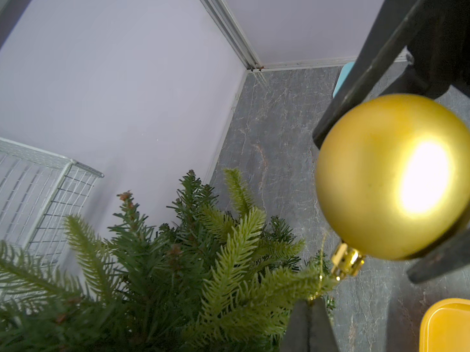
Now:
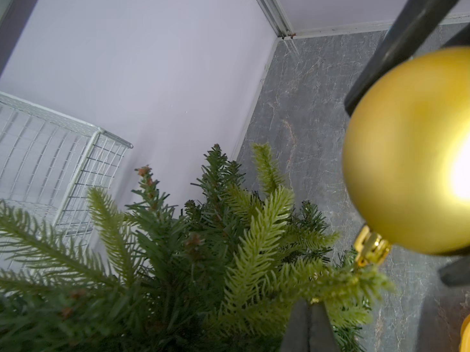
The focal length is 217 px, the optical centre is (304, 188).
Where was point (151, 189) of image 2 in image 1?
[131, 211]
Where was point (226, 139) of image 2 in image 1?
[199, 164]
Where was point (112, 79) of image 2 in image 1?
[80, 110]
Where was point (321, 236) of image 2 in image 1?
[288, 245]
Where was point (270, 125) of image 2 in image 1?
[242, 149]
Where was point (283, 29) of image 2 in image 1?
[251, 62]
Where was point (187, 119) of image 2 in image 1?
[157, 147]
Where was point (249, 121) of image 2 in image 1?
[221, 146]
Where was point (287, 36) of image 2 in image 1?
[256, 69]
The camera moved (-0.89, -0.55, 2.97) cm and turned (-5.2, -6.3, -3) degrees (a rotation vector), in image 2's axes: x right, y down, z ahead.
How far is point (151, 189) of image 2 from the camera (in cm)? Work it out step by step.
Match in image 1: (131, 211)
Lens distortion: small
With the camera's turn undone = (131, 211) rotated by (5.2, 6.3, 3) degrees = (167, 182)
Disparity in x = 167 - 151 = 16 px
Pixels from centre = 167 - 304 = -137 px
Depth = (focal length · move right - pixels from centre · move ahead) / disparity = (217 · (-0.89) - (-137) · 2.97) / 16 = (-193.13 - (-406.89)) / 16 = 213.76 / 16 = 13.4 cm
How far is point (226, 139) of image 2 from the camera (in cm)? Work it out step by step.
Match in image 1: (199, 164)
Lens distortion: small
With the camera's turn undone = (199, 164) rotated by (5.2, 6.3, 3) degrees = (228, 141)
Disparity in x = 228 - 226 = 2 px, too small to triangulate
Depth ≈ 57.2 cm
